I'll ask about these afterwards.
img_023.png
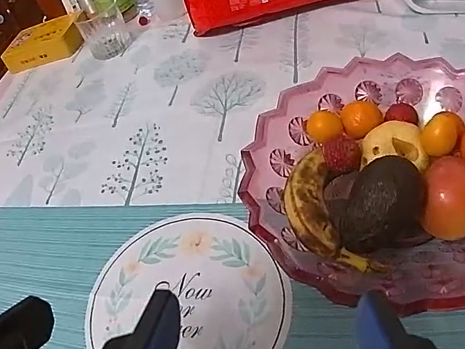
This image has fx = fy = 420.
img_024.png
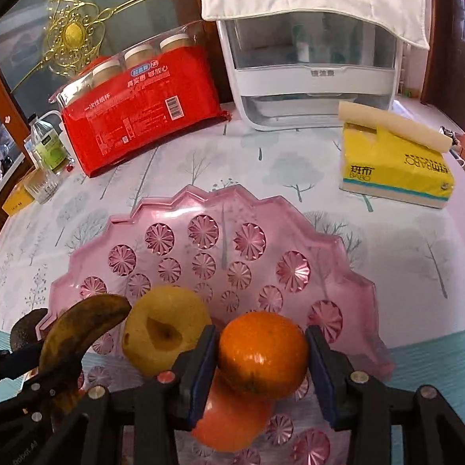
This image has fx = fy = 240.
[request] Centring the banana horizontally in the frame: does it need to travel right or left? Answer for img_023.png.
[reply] left
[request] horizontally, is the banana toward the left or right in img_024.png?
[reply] left
